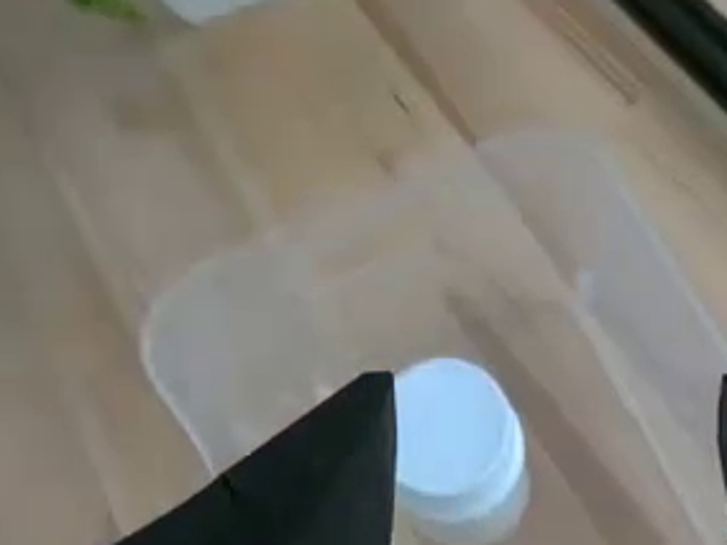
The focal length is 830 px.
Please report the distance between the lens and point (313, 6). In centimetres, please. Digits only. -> 39.3
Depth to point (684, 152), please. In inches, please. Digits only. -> 12.5
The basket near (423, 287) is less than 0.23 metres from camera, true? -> Nope
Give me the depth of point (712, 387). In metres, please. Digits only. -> 0.272
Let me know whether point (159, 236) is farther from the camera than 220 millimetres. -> Yep
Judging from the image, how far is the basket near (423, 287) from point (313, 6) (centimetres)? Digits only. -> 15.9
